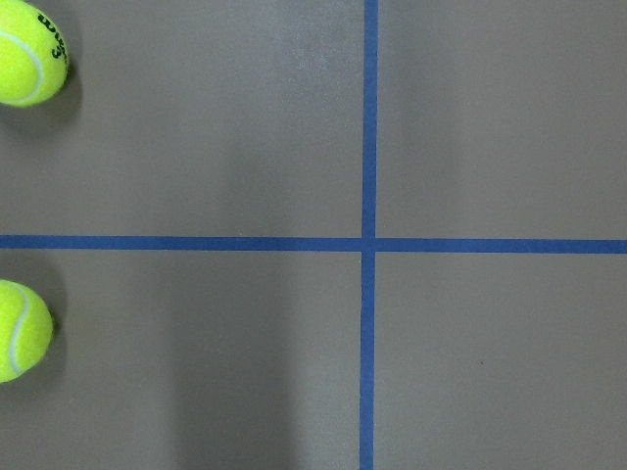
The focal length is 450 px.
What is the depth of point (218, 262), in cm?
33.6
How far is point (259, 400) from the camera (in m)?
0.333
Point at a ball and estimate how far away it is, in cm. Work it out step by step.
Location: (24, 315)
Edge pixels: (26, 287), (26, 371)
Span in the image = 371 - 287 = 84 px
Physical span ≈ 5.6 cm
Distance = focal length · physical span / span in the image = 450 · 5.6 / 84 = 30.0 cm
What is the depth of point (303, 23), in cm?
33.6
